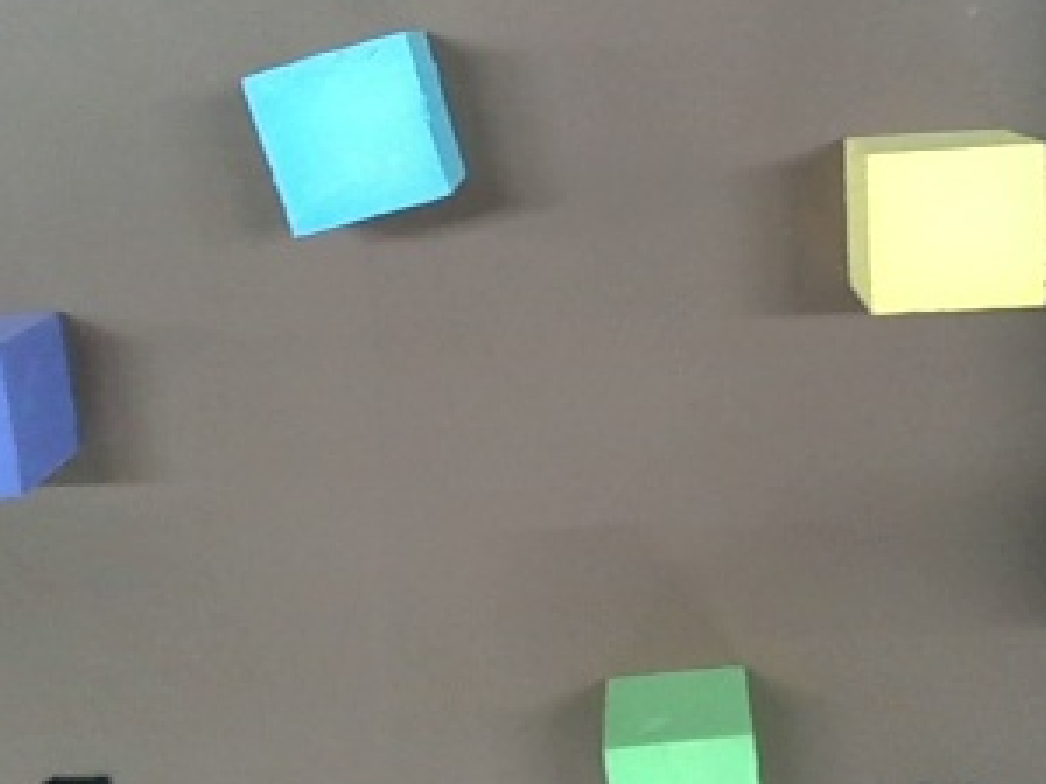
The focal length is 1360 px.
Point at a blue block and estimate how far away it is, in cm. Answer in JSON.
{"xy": [355, 127], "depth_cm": 48.5}
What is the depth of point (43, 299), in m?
0.561
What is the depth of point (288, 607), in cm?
59.1
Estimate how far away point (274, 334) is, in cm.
56.3
